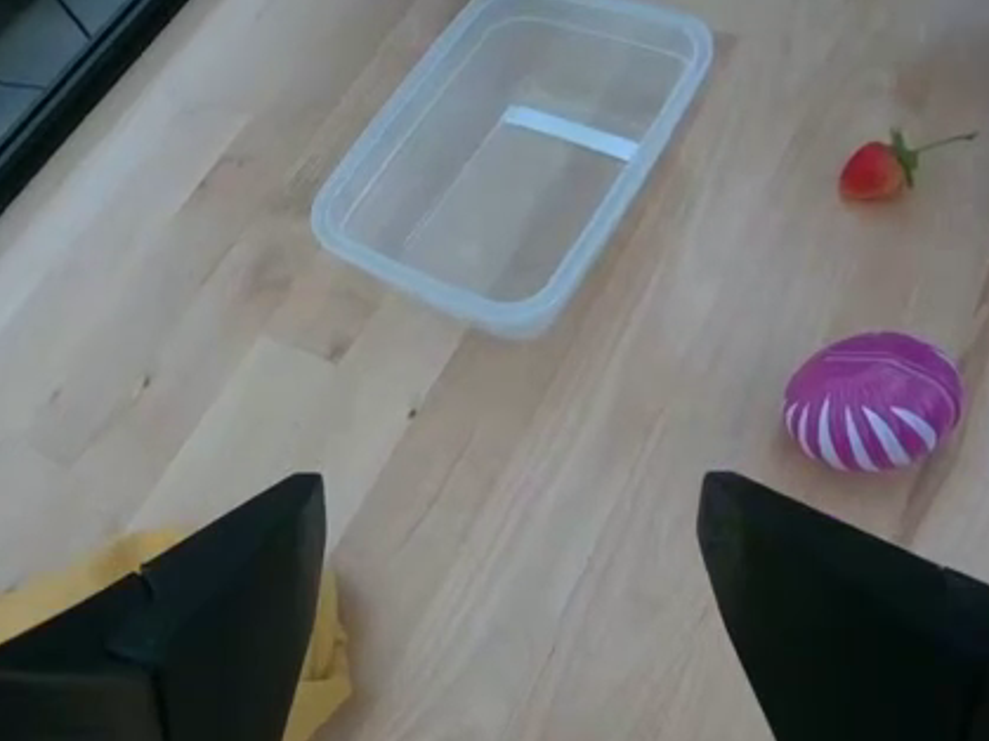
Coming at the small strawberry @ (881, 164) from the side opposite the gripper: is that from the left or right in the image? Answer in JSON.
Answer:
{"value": "right"}
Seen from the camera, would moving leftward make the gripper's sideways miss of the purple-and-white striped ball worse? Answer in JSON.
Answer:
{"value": "yes"}
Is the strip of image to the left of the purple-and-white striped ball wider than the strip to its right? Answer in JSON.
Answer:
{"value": "yes"}
